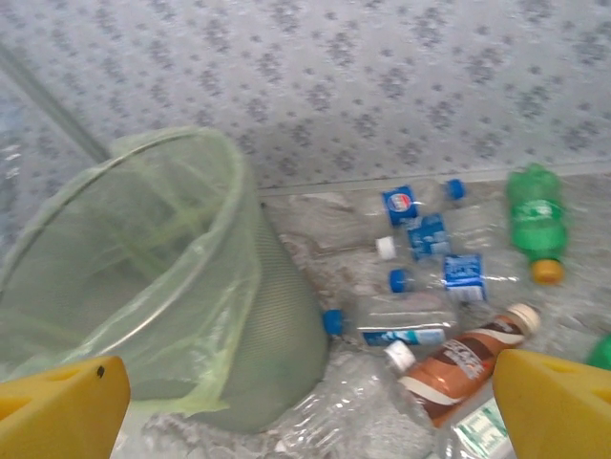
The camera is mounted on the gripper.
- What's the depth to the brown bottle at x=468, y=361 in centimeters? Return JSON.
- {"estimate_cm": 36.3}
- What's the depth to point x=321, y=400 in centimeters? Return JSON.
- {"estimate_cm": 44.7}
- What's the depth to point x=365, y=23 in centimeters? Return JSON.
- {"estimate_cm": 47.2}
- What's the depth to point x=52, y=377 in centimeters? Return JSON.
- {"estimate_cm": 7.9}
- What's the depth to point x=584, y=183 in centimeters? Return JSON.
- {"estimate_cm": 49.8}
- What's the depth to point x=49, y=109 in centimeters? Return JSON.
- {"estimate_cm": 73.7}
